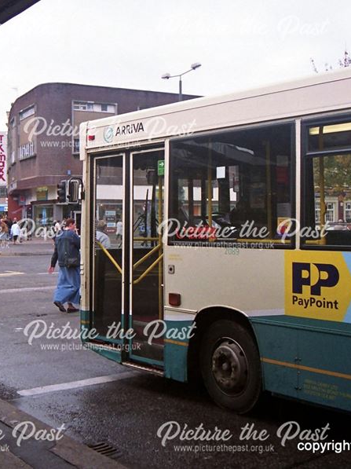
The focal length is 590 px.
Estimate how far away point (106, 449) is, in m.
4.840
